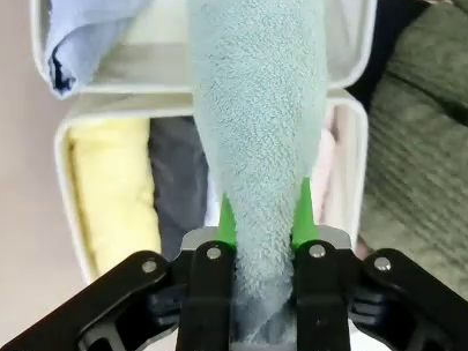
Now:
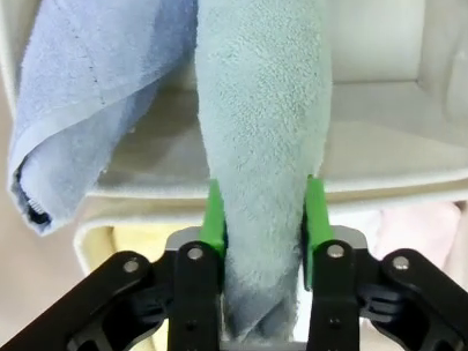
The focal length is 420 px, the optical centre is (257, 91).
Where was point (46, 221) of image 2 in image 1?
[67, 87]
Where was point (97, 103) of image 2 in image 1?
[105, 15]
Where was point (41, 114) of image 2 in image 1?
[76, 13]
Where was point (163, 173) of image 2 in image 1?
[130, 80]
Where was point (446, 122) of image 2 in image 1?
hidden
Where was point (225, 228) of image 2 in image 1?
on the gripper
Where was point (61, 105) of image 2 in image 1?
[88, 10]
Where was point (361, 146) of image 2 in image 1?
hidden
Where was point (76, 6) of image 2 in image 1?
out of view
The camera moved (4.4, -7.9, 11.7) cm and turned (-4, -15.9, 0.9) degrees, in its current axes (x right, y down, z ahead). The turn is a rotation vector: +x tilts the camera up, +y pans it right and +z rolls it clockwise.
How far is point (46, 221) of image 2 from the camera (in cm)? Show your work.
Match in image 1: (67, 87)
Lens distortion: too large to triangulate
Depth ≈ 16.8 cm
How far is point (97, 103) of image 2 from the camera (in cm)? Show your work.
Match in image 1: (105, 15)
Lens distortion: too large to triangulate
Depth ≈ 18.2 cm
